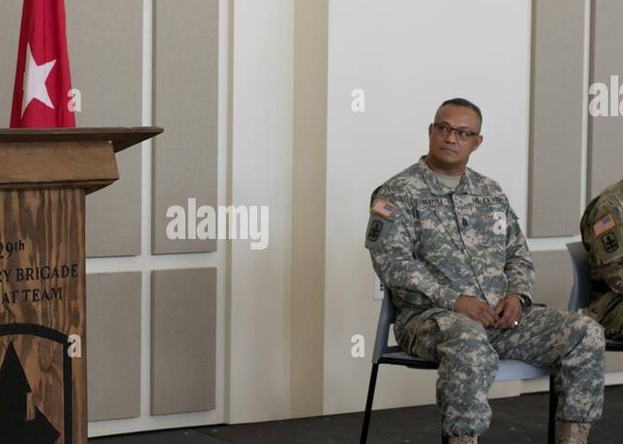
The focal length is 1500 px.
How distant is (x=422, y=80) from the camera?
6.08m

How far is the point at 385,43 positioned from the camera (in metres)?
5.97

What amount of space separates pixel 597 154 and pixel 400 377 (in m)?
1.40

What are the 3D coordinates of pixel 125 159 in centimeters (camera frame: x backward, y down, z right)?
(-551, -23, -68)

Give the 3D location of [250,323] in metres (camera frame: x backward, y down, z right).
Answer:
(-5.87, 0.40, -0.24)

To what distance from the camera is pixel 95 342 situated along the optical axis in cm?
553

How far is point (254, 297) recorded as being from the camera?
586 centimetres

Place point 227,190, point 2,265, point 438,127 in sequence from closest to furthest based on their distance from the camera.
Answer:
point 2,265
point 438,127
point 227,190

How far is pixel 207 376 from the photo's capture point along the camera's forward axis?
578 cm

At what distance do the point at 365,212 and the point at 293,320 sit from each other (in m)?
0.52

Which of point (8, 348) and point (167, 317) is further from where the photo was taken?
point (167, 317)

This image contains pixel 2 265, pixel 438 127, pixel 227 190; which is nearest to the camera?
pixel 2 265

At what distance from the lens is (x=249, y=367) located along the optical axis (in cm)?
587

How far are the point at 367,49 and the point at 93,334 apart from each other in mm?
1548

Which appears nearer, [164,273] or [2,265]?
[2,265]

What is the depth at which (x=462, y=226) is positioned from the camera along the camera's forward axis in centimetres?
491

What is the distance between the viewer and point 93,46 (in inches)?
213

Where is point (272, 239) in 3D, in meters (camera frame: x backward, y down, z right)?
(-5.88, 0.07, -0.15)

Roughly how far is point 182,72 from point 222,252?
2.34 feet

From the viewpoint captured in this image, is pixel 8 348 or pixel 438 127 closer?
pixel 8 348

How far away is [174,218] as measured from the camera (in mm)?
5654

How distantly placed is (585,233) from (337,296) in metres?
1.11

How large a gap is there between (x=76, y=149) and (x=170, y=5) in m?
2.45
